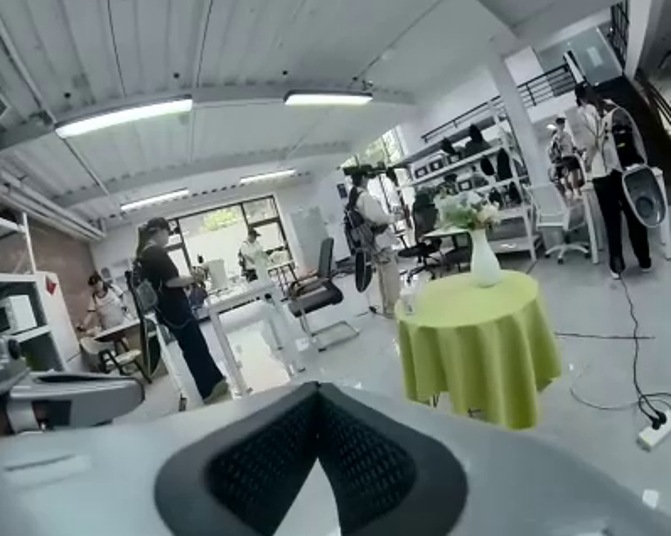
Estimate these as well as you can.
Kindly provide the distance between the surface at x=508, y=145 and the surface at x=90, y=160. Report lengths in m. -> Best guess: 5.14 m.
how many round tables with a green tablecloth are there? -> there is one round table with a green tablecloth.
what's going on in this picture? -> several people, some wearing backpacks, are standing or working around a bright white room with tables, office chairs, shelves and a vase of flowers, seen from behind a dark gripper.
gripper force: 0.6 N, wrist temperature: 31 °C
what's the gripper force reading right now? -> 0.6 N
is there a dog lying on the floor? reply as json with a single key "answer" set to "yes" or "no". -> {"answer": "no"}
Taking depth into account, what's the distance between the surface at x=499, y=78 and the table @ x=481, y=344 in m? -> Close to 3.78 m.
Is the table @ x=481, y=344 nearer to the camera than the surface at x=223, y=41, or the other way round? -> That's the table @ x=481, y=344.
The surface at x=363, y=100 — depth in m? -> The camera is 2.80 m from the surface at x=363, y=100.
